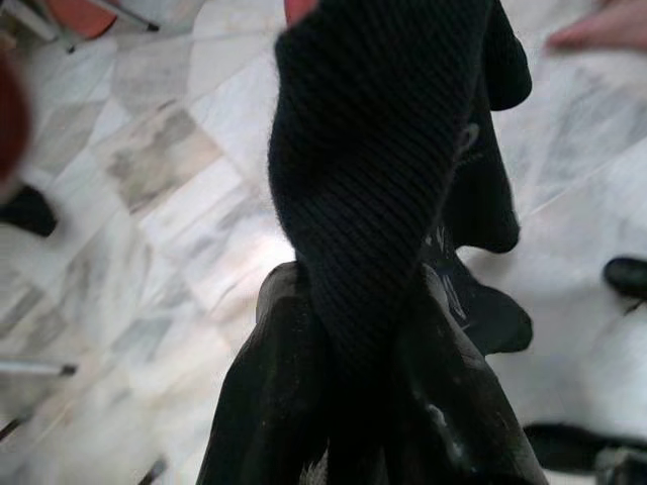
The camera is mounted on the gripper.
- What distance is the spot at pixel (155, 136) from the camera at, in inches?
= 44
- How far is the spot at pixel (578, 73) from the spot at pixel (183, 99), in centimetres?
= 95
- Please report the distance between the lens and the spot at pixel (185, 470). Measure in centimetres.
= 82
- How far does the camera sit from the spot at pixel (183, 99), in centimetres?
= 113
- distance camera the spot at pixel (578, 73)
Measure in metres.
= 0.80
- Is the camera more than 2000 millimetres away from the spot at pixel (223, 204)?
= Nope.
